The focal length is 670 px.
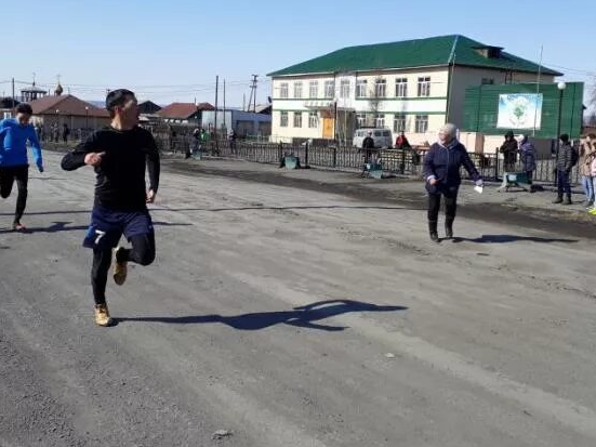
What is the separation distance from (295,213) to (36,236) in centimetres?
499

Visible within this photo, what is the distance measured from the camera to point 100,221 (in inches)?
214

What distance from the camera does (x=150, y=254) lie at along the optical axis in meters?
5.26

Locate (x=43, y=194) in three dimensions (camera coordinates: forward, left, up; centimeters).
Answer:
(1508, 560, 66)

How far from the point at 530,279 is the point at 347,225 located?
4455mm

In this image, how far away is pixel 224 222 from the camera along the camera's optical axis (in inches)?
452

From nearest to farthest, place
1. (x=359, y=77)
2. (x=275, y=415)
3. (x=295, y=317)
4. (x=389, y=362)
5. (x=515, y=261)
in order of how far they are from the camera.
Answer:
(x=275, y=415) < (x=389, y=362) < (x=295, y=317) < (x=515, y=261) < (x=359, y=77)

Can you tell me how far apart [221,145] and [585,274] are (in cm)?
3035

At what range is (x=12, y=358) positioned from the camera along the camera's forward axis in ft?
15.3

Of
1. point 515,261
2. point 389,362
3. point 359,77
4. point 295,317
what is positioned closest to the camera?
point 389,362

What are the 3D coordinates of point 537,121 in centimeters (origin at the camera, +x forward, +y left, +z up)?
(3368, -1227, 522)

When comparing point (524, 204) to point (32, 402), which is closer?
point (32, 402)

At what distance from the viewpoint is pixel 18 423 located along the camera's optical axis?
3705 millimetres

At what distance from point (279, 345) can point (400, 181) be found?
17591 mm

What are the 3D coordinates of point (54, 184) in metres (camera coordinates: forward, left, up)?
(17.53, 6.24, 1.02)

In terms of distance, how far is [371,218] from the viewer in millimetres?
12686

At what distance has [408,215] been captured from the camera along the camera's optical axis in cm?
1325

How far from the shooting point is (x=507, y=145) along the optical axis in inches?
844

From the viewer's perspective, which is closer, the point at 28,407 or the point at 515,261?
the point at 28,407

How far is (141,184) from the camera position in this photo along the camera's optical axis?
18.1 feet

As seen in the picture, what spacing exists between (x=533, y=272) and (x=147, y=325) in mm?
4638

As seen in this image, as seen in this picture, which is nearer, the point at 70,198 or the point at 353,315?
the point at 353,315

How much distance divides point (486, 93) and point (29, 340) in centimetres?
3655
